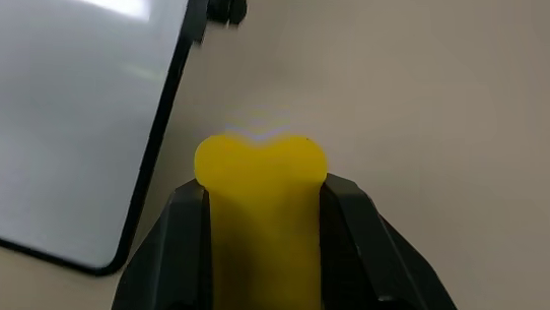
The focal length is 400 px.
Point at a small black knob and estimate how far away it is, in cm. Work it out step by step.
Location: (227, 6)
Edges: (208, 2), (247, 11)
Size in the image = √((247 − 208)² + (11 − 2)²) = 40 px
Real size ≈ 1.6 cm
Distance = focal length × real size / size in the image = 400 × 1.6 / 40 = 16.0 cm
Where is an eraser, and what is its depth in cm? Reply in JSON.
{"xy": [264, 246], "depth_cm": 8.8}
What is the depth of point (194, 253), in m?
0.067
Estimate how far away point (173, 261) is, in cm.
6.6
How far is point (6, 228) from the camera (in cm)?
17.5
